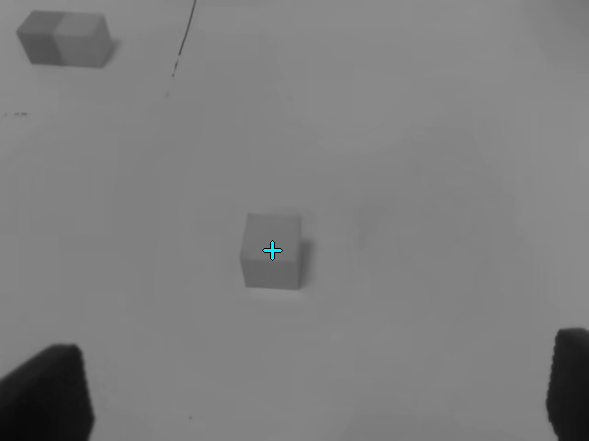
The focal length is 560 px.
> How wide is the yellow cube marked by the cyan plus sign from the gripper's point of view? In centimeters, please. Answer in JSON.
{"answer_cm": 4.1}
